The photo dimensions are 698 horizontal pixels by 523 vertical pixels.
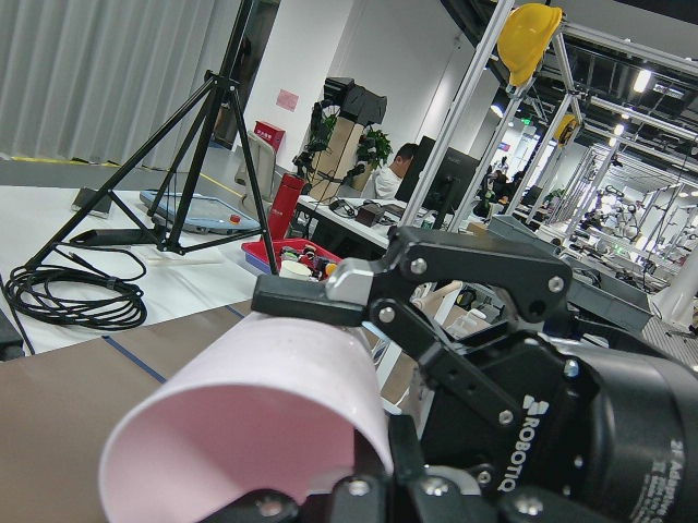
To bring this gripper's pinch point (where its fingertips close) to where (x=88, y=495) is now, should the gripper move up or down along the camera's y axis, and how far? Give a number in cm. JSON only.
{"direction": "down", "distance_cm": 14.7}

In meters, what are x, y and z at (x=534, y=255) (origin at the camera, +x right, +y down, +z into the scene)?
(0.065, -0.003, 0.178)

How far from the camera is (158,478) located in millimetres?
150

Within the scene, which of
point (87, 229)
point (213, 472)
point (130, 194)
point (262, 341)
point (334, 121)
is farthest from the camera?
point (334, 121)

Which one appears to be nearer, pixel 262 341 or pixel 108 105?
pixel 262 341

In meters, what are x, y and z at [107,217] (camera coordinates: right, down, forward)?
(-0.584, -0.111, 1.209)

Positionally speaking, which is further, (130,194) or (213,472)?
(130,194)

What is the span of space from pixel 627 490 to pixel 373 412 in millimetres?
89

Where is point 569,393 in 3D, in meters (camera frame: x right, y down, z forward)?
(0.079, 0.047, 0.184)

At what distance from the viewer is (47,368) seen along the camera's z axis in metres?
0.565

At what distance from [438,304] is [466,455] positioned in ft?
2.401

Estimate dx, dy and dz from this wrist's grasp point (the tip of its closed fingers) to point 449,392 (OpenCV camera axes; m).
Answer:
(0.022, -0.013, 0.015)

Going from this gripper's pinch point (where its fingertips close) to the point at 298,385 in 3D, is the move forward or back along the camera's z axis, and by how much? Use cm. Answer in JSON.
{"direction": "back", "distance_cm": 3.6}

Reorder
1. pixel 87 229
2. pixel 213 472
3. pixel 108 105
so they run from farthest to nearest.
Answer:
pixel 108 105, pixel 87 229, pixel 213 472

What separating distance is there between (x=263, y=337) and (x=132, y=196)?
4.562ft

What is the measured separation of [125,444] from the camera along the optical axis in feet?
0.455

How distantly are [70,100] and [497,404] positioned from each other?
415.5cm

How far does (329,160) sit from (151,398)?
2.181 m

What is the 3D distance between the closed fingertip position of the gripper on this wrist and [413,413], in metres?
0.028

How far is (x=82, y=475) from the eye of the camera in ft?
1.505

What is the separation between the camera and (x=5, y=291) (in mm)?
772

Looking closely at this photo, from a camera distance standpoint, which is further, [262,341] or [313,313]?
[313,313]

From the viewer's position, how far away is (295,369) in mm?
131

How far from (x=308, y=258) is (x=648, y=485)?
129.2cm

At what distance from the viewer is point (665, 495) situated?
15.7 centimetres

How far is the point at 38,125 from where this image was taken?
347.7 centimetres

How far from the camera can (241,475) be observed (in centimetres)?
17.6
